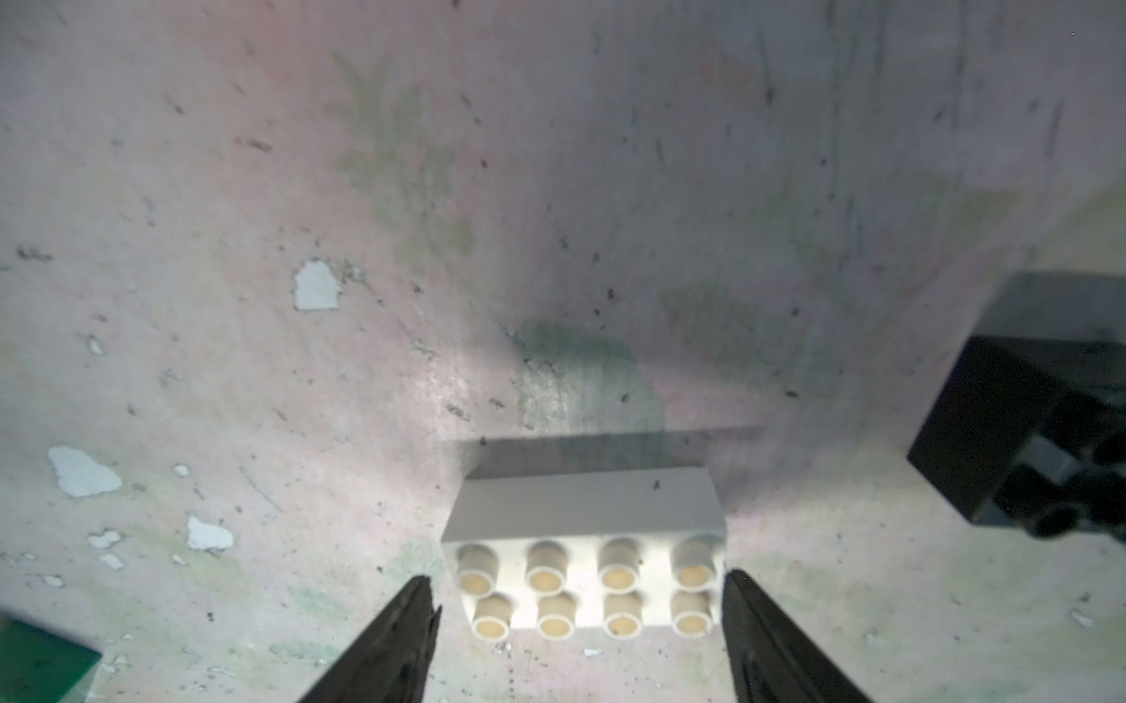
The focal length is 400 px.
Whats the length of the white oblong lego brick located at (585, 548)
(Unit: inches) 2.5 in
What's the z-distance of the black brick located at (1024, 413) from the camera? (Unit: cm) 7.3 cm
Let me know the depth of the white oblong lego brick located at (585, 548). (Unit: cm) 8.8 cm
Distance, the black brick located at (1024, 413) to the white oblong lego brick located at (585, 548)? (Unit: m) 0.087 m
